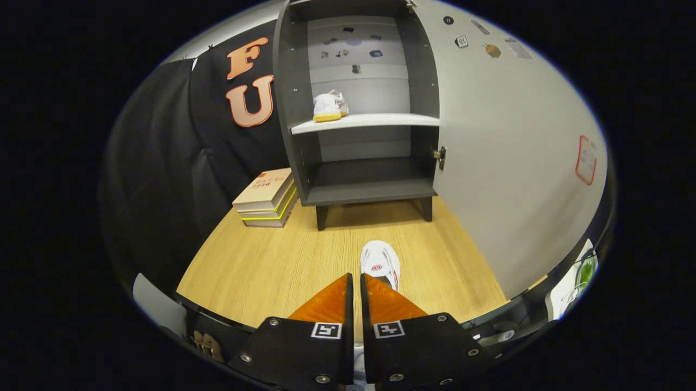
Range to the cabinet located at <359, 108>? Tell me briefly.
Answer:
Looks like 0.531 m.
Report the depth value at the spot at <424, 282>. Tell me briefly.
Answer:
Close to 0.316 m.
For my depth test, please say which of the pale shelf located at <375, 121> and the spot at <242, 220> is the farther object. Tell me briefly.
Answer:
I'd go with the spot at <242, 220>.
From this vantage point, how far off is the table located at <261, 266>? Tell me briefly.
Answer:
Somewhere near 0.385 m.
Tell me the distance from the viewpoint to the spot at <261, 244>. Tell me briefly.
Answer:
I'd estimate 0.462 m.
